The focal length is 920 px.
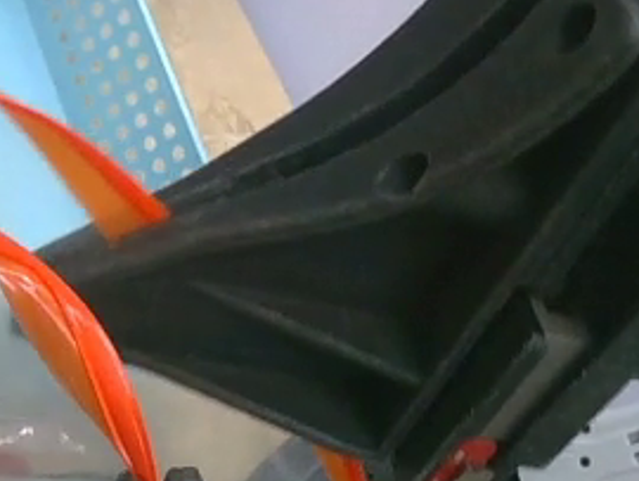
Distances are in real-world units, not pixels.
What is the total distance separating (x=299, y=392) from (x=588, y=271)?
61mm

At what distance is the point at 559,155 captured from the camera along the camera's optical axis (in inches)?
5.87

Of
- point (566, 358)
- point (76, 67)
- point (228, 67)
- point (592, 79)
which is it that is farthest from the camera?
point (228, 67)

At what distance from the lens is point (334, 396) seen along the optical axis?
0.612 ft

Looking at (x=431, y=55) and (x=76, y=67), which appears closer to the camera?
(x=431, y=55)

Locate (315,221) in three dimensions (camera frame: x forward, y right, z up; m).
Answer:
(0.157, -0.001, 0.003)

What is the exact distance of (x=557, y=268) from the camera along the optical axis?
0.518 feet

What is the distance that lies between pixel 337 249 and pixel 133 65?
0.412 metres

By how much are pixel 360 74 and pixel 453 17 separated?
0.063 feet

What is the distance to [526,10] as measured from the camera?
0.158 metres

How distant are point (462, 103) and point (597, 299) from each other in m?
0.040

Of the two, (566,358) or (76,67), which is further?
(76,67)

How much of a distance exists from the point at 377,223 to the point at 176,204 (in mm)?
37

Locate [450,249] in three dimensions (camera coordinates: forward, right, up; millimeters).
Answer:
(167, 23, -2)

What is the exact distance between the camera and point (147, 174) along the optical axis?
0.547m

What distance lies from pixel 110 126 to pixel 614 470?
34.9cm

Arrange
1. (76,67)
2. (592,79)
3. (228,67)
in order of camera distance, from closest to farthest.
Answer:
(592,79) → (76,67) → (228,67)

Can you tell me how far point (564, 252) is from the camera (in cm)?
15.6

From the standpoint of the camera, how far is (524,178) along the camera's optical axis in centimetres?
15.4

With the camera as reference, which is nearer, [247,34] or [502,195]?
[502,195]

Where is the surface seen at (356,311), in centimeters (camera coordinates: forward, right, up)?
(17.7, 0.7, -1.4)

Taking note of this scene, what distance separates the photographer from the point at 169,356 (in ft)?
0.593

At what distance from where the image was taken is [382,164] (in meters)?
0.157
